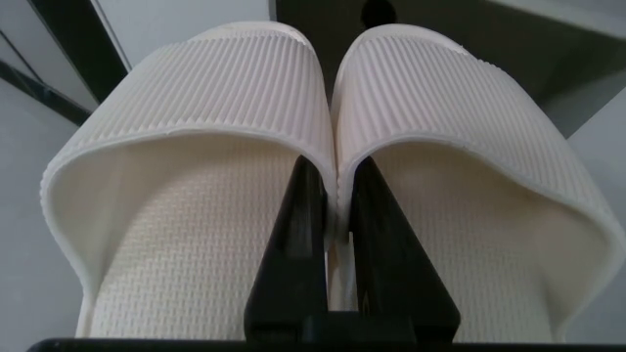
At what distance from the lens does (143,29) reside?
385 mm

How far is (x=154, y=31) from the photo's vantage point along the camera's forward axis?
0.376 m

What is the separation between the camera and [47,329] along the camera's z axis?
2.184ft

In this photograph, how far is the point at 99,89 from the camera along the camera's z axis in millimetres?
679

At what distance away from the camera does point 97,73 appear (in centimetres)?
66.0
